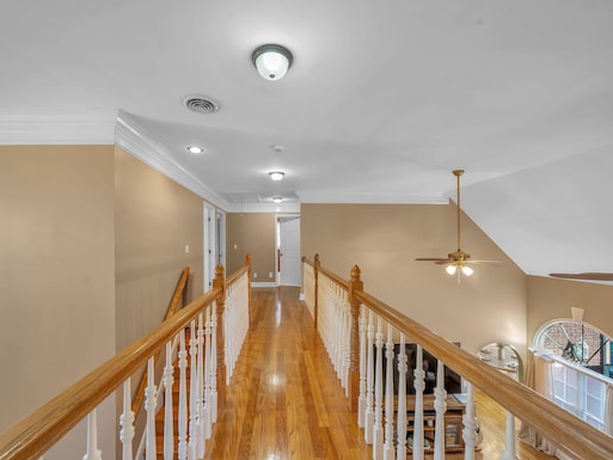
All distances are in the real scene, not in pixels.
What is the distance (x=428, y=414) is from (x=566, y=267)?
141 inches

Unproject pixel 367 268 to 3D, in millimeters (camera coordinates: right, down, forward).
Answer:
(1195, 792, 5928)

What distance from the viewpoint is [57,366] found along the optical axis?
219 centimetres

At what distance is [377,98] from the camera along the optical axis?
7.20 ft

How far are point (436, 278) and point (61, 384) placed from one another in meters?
6.20

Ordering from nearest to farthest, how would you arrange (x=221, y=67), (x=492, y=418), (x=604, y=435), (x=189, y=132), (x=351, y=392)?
(x=604, y=435) → (x=221, y=67) → (x=351, y=392) → (x=189, y=132) → (x=492, y=418)

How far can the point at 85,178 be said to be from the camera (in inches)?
91.3

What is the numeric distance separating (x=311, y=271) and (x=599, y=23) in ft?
13.4

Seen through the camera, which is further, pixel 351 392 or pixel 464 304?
pixel 464 304

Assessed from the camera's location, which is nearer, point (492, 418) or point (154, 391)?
point (154, 391)

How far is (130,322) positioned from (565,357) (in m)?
8.23

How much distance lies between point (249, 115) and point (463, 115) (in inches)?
69.4

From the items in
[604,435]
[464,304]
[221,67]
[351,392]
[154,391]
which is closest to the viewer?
[604,435]

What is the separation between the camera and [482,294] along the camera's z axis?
6424 mm

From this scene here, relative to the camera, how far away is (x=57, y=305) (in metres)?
2.24

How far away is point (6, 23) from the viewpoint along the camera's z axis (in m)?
1.32

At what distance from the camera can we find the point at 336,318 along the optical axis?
2.65 meters

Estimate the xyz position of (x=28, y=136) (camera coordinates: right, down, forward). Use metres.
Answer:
(-2.35, -0.78, 2.26)

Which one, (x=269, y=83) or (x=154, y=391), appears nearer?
(x=154, y=391)

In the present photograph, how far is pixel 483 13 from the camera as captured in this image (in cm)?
144

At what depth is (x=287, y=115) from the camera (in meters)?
2.39

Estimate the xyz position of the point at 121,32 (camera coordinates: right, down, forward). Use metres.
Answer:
(-0.95, -1.00, 1.42)

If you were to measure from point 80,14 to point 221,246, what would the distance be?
6.37 meters
